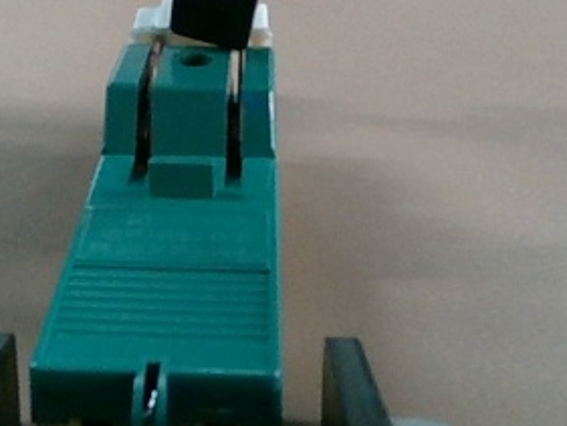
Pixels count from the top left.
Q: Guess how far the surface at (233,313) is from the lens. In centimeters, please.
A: That's 14.7 centimeters.
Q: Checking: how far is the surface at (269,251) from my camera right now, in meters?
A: The camera is 0.162 meters from the surface at (269,251).
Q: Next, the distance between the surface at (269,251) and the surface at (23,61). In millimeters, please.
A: roughly 187 millimeters
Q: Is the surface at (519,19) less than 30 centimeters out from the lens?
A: No.
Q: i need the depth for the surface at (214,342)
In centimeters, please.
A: The surface at (214,342) sits about 14.1 centimeters away.
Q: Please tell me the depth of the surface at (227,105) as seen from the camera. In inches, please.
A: The depth is 7.4 inches.
